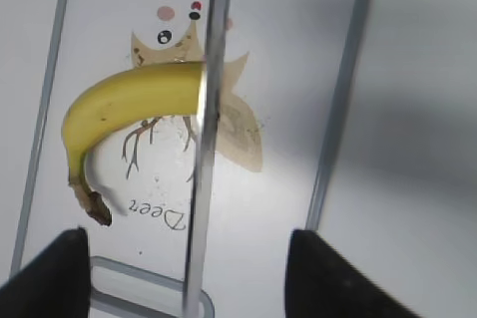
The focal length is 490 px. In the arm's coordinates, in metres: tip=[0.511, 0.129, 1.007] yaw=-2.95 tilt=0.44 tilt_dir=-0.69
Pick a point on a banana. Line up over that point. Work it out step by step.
Banana: at (142, 93)
Going straight down, the gripper lands at: (275, 174)
Error right in the image ≈ -0.086 m
Error up in the image ≈ 0.054 m
Image right, in the arm's axes = (cos(yaw), sin(yaw)) = (cos(-2.95), sin(-2.95)) = (-0.982, -0.190)
Image up, in the arm's axes = (-sin(yaw), cos(yaw)) = (0.190, -0.982)
Move = error right × image right + error up × image up = -0.086 × (-0.982, -0.190) + 0.054 × (0.190, -0.982) = (0.095, -0.037) m
Goal = tip + move = (0.511, 0.129) + (0.095, -0.037) = (0.606, 0.092) m
Distance to move = √(0.095² + (-0.037)²) = 0.102 m
Lined up before the move (within 0.02 m)? 0.102 ≥ 0.02, so no
